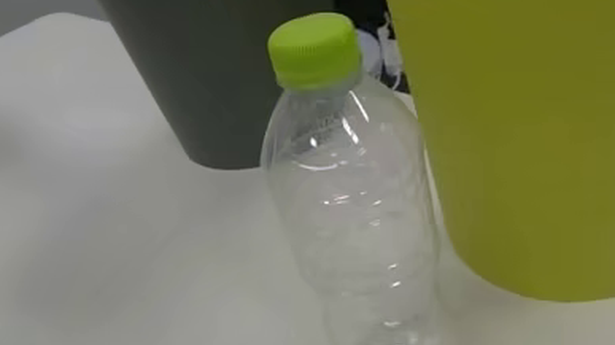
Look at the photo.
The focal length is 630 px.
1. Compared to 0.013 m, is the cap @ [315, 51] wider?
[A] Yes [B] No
A
